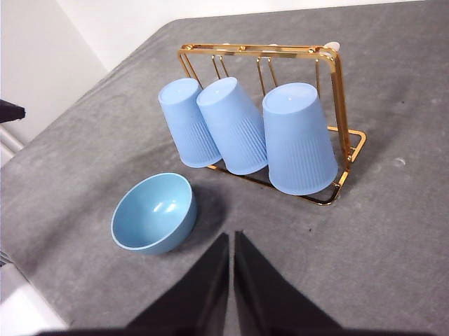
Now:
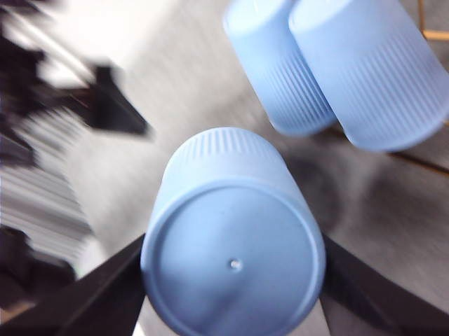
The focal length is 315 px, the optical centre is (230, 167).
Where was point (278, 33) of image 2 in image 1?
[190, 106]
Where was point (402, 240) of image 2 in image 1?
[256, 226]
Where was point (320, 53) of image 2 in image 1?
[212, 118]
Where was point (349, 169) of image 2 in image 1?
[230, 191]
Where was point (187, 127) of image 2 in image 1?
[112, 168]
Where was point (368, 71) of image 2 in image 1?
[235, 129]
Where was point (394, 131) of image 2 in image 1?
[250, 163]
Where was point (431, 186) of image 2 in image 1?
[272, 197]
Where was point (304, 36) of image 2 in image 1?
[204, 109]
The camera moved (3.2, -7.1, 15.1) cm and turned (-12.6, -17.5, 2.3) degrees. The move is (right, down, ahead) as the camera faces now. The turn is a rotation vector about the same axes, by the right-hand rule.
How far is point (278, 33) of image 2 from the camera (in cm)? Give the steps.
Same point in image 1: (190, 106)
Lens distortion: small
Without the rotation = (190, 106) rotated by (12.6, 17.5, -2.3) degrees = (284, 28)
Shift in x = 284 - 278 = 6 px, too small to triangulate
Estimated depth: about 22.5 cm
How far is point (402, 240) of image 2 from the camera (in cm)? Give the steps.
Same point in image 1: (256, 226)
Lens distortion: small
Without the rotation = (256, 226) rotated by (12.6, 17.5, -2.3) degrees = (359, 154)
Shift in y = 154 - 240 = -86 px
Pixels from centre = 154 - 167 = -13 px
Depth = (focal length * move down - pixels from centre * move ahead) / shift = (315 * (-7.1) - (-13) * 15.1) / (-86) = (-2236.5 - (-196.3)) / (-86) = -2040.2 / (-86) = 23.7 cm
